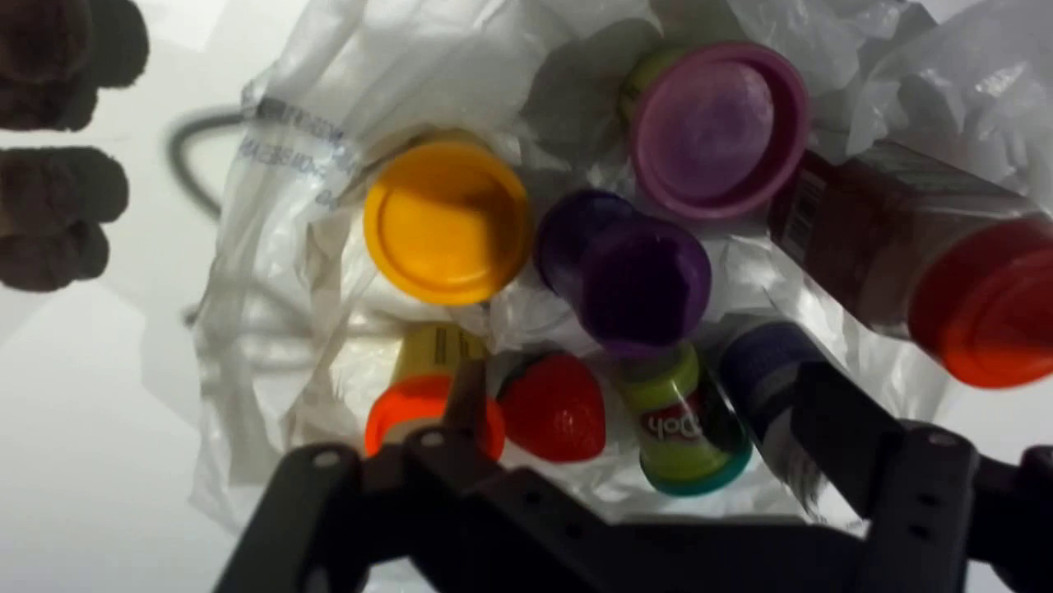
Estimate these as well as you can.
Query: Does the purple translucent cup at [718, 108] measure wider than 0.02 m across?
Result: Yes.
Query: From the camera, how far is the purple translucent cup at [718, 108]? Report lengths in m. Tell me briefly.
Result: Roughly 0.173 m.
